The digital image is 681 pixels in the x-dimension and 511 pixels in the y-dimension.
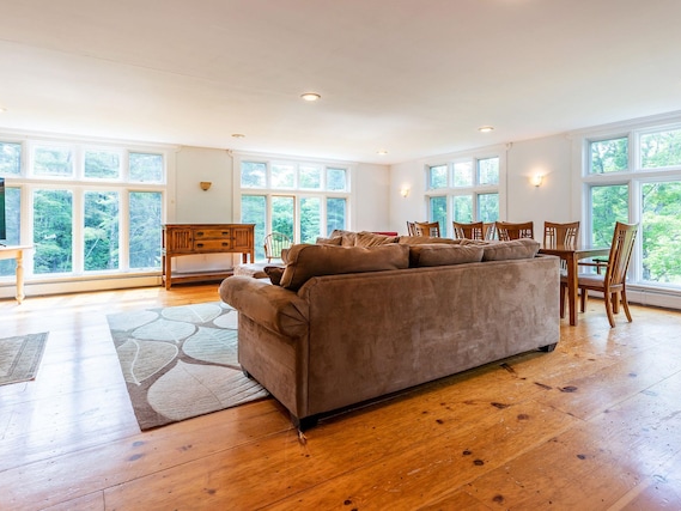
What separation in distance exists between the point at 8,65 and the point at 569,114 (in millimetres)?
5560

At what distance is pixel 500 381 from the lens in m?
2.59

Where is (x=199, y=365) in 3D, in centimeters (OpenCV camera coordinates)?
(-102, 79, 284)

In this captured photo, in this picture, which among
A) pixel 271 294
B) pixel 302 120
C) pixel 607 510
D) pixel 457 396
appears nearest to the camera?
pixel 607 510

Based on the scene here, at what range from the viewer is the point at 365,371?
6.92ft

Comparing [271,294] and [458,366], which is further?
[458,366]

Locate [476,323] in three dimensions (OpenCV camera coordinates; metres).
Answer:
(0.91, 0.45, 2.60)

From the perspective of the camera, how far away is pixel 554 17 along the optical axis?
243 cm

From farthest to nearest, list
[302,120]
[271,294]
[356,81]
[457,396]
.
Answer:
[302,120] > [356,81] > [457,396] > [271,294]

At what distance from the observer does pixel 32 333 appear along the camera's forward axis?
3681 millimetres

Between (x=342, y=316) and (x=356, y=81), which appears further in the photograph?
(x=356, y=81)

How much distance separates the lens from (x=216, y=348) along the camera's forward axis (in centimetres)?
322

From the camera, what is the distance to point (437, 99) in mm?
4098

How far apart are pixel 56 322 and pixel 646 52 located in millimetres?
5789

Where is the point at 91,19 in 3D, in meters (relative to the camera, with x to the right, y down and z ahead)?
(-1.55, -1.47, 2.47)

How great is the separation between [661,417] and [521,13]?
2423 mm

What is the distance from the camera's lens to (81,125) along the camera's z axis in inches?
203

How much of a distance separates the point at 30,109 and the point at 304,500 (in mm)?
5145

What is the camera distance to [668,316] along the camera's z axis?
169 inches

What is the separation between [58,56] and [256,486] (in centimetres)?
335

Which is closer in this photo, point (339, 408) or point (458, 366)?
point (339, 408)

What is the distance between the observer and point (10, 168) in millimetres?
5486

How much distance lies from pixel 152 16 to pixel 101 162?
444 centimetres
